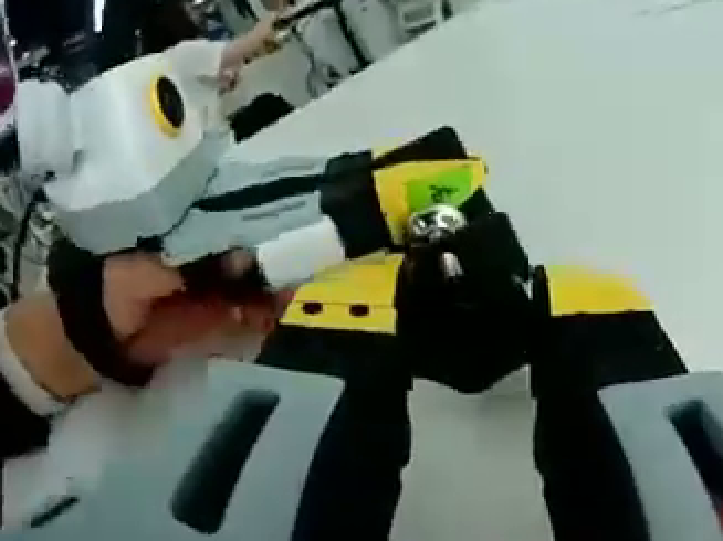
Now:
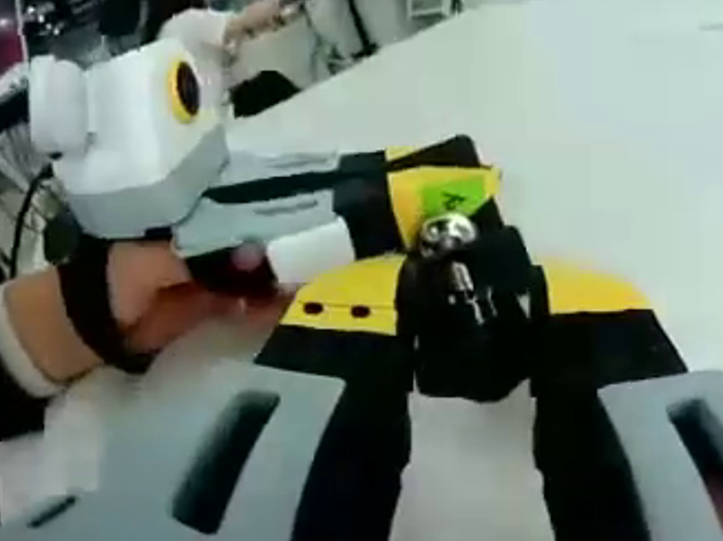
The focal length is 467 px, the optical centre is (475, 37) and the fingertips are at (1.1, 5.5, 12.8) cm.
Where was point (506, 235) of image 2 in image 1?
[495, 221]
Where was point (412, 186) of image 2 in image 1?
[398, 181]
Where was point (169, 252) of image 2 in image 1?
[161, 263]
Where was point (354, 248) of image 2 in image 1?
[344, 246]
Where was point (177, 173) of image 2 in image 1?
[165, 184]
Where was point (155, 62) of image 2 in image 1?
[136, 78]
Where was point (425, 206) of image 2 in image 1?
[412, 200]
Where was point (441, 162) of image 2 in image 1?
[426, 156]
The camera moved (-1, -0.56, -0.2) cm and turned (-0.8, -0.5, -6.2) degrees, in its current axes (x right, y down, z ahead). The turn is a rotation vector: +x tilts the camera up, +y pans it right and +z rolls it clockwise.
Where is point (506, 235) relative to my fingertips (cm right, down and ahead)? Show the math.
In image 1: (495, 221)
Lens distortion: too large to triangulate
Depth: about 14.0 cm
Right of the camera: about 1.0 cm
Down from the camera: about 6.4 cm
Offset = (right, down, depth) - fingertips = (1.0, 6.4, 14.0) - (1.1, 5.5, 12.8) = (-0.1, 0.9, 1.2) cm
Between the fingers? maybe
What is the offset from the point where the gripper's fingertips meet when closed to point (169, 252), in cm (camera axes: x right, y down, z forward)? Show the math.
In image 1: (161, 263)
Lens distortion: too large to triangulate
Depth: about 13.7 cm
Right of the camera: about -11.8 cm
Down from the camera: about 8.3 cm
Offset = (right, down, depth) - fingertips = (-11.8, 8.3, 13.7) - (1.1, 5.5, 12.8) = (-12.9, 2.8, 0.9) cm
Between the fingers? no
